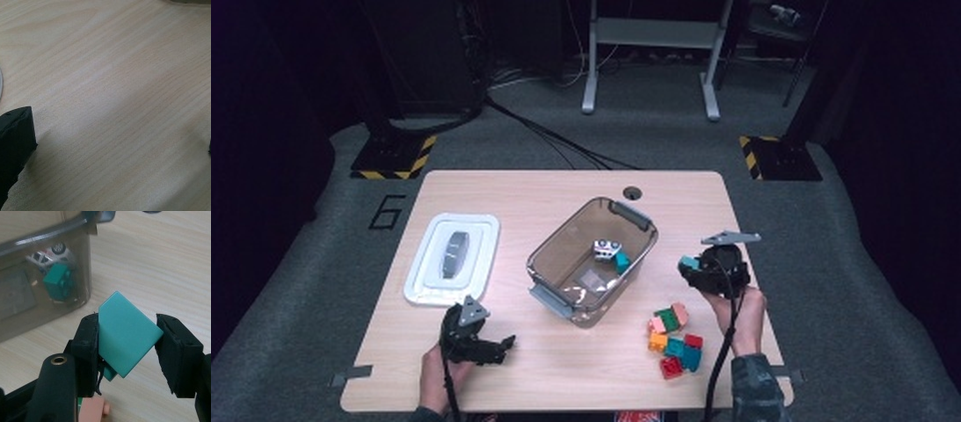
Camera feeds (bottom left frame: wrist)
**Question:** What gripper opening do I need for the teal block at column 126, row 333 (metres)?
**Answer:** 0.029 m

